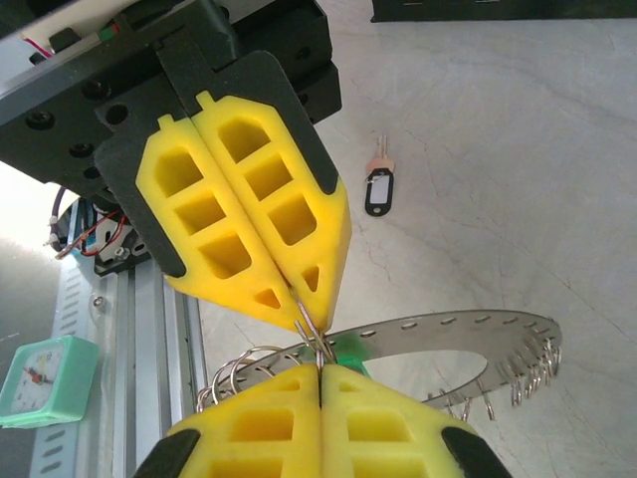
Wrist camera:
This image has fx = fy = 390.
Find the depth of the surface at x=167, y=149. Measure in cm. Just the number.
9.6
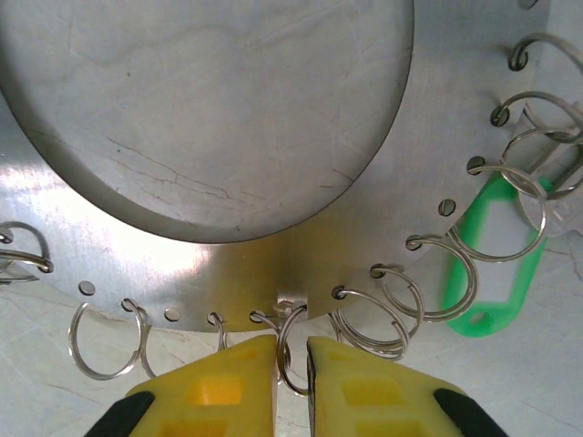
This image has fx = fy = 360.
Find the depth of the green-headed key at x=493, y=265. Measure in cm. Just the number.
9.6
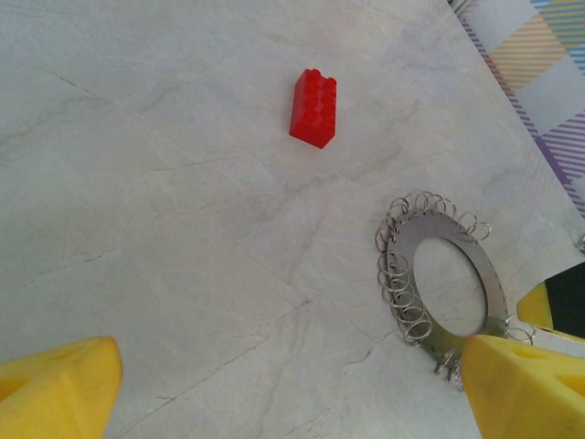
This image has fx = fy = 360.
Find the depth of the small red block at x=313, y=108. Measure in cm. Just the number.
28.2
